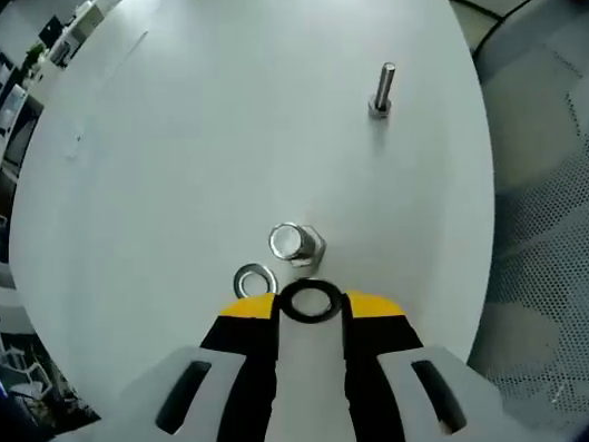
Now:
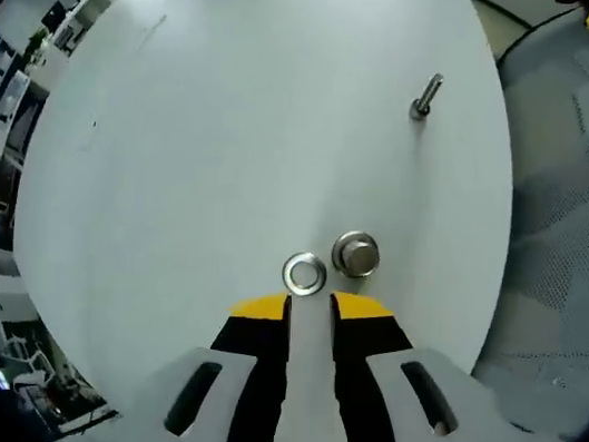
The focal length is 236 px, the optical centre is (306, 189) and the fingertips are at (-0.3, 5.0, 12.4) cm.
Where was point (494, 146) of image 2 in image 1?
[471, 140]
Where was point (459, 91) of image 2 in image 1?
[428, 85]
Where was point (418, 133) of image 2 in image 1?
[380, 131]
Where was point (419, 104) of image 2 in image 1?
[376, 99]
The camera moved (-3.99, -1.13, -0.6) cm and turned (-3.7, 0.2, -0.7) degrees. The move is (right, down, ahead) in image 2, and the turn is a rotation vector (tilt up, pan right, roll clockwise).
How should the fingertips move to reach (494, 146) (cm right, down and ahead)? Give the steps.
Match in image 1: (471, 140)
Lens distortion: too large to triangulate
Depth: about 19.2 cm
Right of the camera: about 20.4 cm
Down from the camera: about -4.6 cm
From the fingertips = (right, down, depth) - fingertips = (20.4, -4.6, 19.2) - (-0.3, 5.0, 12.4) = (20.7, -9.6, 6.8) cm
Between the fingers? no
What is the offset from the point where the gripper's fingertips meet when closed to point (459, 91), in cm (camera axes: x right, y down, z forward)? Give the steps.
Match in image 1: (428, 85)
Lens distortion: too large to triangulate
Depth: about 20.9 cm
Right of the camera: about 17.2 cm
Down from the camera: about -11.0 cm
From the fingertips = (right, down, depth) - fingertips = (17.2, -11.0, 20.9) - (-0.3, 5.0, 12.4) = (17.5, -16.0, 8.5) cm
Between the fingers? no
